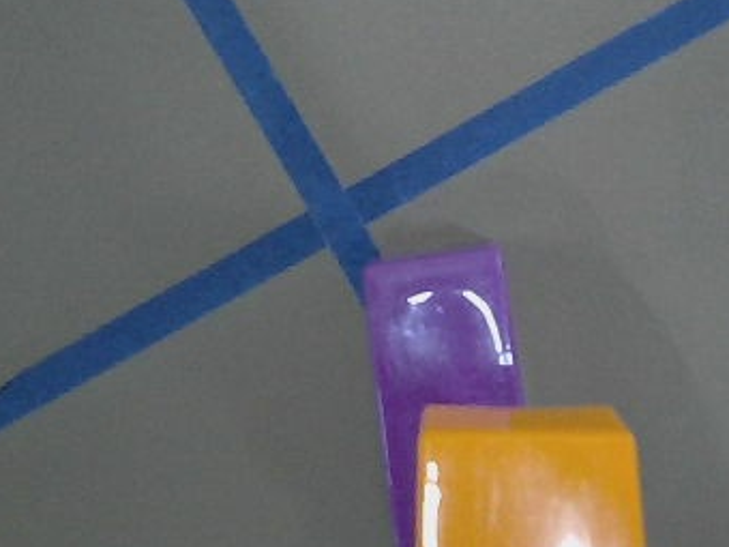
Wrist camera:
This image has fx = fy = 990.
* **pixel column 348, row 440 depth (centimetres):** 24.5
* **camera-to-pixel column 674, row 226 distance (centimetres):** 23.2
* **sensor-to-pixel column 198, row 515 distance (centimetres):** 25.1
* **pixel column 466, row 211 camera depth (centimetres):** 23.7
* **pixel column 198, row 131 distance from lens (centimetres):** 24.1
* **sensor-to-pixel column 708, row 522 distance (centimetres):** 23.8
